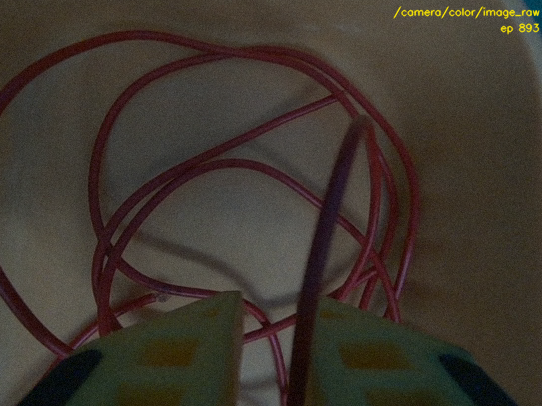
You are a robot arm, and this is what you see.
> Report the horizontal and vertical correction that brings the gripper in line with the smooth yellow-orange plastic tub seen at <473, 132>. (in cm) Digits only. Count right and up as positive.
+6.2, +3.0
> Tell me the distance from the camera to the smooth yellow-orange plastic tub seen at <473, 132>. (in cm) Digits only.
11.7
